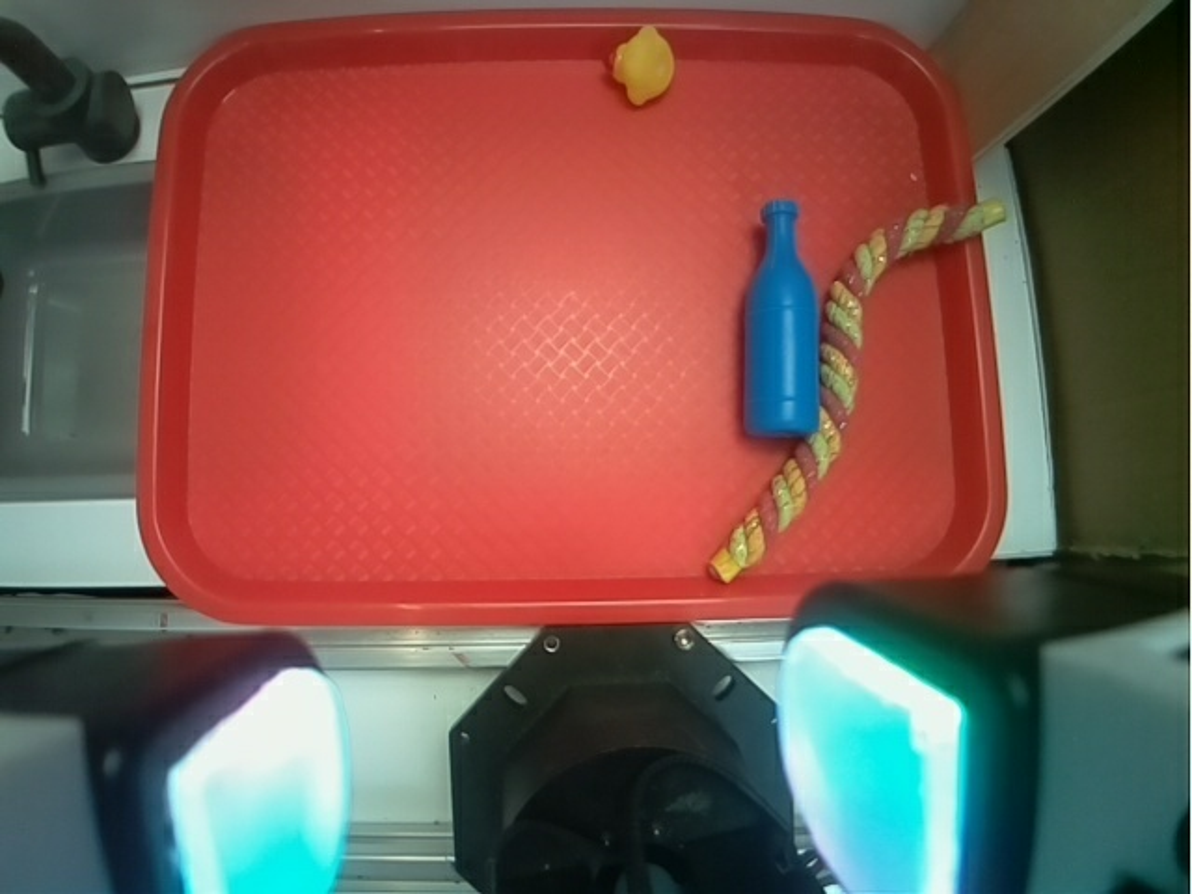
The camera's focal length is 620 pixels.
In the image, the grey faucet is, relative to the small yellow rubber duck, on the left.
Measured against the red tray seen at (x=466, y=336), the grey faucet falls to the left in the image.
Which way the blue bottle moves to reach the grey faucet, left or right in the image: left.
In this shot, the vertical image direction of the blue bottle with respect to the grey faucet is down.
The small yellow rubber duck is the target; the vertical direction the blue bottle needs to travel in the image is up.
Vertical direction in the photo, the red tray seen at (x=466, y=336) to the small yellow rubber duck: up.
